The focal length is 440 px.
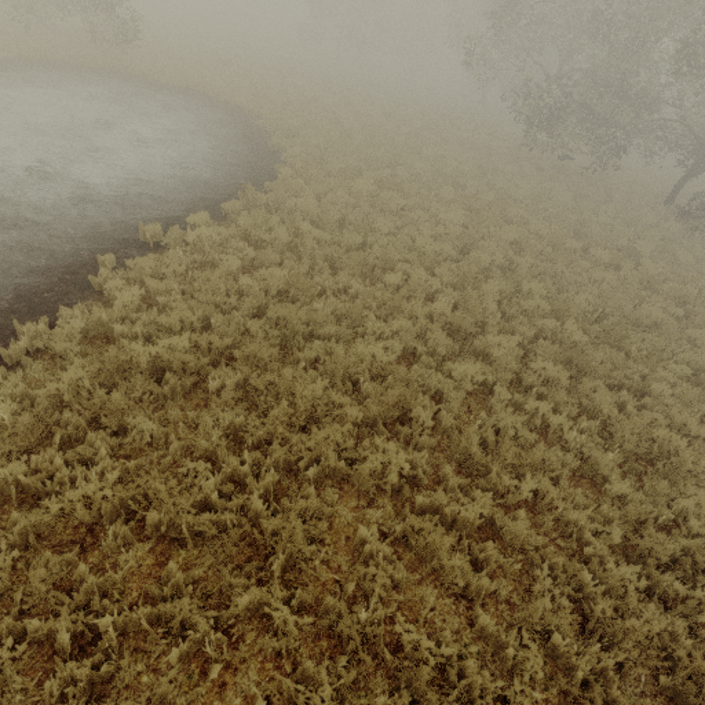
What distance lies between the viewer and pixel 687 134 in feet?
70.1

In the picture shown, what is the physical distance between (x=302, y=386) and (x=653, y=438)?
19.3 ft

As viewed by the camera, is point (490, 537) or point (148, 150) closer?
point (490, 537)

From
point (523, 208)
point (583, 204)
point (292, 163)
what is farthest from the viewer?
point (583, 204)

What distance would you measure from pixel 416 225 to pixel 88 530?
34.4 feet

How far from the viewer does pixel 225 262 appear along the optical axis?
829cm

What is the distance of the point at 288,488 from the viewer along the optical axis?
546 centimetres

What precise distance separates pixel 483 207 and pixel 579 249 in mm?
3333

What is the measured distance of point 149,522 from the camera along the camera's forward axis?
4507 mm

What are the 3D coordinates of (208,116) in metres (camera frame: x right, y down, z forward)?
(-6.04, -9.94, 17.72)

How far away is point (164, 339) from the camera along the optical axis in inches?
243

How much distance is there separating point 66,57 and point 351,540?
2518cm

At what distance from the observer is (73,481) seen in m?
4.75

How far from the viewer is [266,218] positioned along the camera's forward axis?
10483mm

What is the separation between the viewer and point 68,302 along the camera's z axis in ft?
23.2

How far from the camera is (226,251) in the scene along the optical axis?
8992 millimetres

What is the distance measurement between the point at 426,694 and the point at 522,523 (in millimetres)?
2024

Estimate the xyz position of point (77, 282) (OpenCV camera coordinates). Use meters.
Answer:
(-4.77, -1.23, 7.50)

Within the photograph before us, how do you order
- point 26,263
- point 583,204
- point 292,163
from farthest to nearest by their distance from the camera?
point 583,204, point 292,163, point 26,263

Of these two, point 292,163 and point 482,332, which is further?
point 292,163

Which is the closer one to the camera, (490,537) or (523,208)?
(490,537)

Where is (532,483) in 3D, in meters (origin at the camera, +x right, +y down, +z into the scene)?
(2.27, 1.64, 5.75)

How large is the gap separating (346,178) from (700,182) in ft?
98.0
